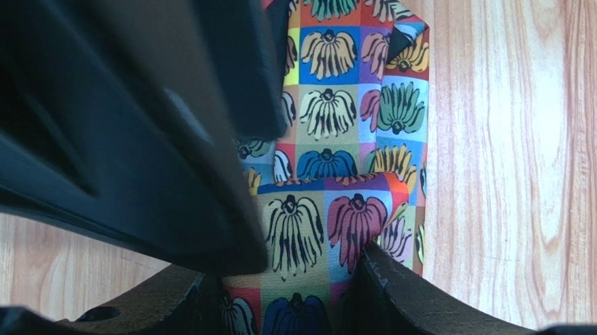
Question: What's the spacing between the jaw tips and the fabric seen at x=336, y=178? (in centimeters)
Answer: 3

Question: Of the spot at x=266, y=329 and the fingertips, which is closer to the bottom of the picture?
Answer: the spot at x=266, y=329

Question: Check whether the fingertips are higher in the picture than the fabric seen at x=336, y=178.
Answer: no

